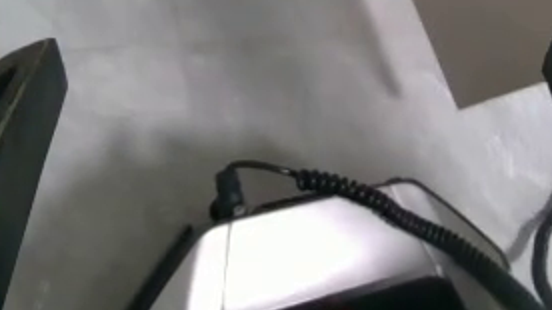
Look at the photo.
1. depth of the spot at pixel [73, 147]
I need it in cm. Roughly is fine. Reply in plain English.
Maybe 79 cm.
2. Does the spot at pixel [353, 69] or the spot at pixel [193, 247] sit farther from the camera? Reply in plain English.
It would be the spot at pixel [353, 69].
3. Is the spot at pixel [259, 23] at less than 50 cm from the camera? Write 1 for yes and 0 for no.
0
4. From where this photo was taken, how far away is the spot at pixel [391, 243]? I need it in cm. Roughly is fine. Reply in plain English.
That's 65 cm.
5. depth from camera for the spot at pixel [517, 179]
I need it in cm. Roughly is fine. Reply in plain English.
I'd estimate 103 cm.
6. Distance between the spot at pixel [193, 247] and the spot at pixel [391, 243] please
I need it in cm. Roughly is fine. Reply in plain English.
I'd say 20 cm.
